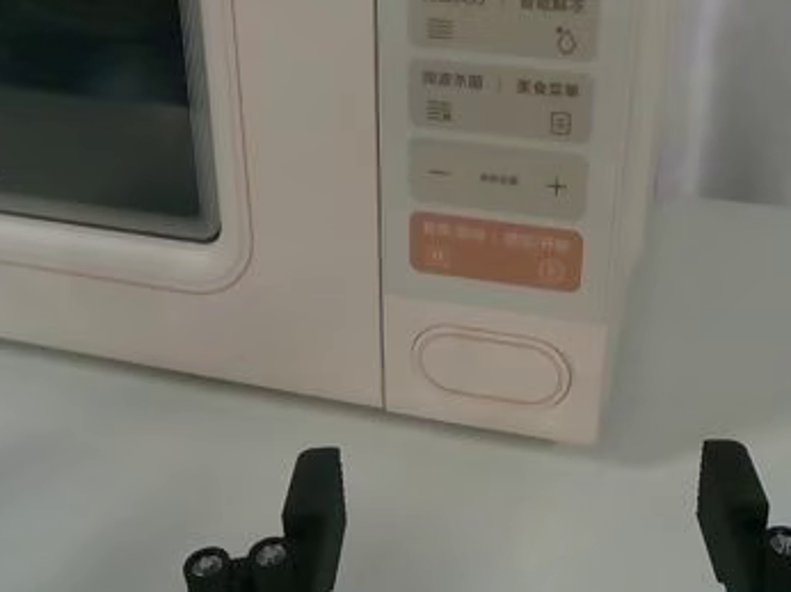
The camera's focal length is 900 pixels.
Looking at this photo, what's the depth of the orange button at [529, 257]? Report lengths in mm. 299
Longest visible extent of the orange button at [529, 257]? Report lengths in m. 0.06
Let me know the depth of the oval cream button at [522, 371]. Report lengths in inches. 13
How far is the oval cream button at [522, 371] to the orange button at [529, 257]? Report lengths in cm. 5
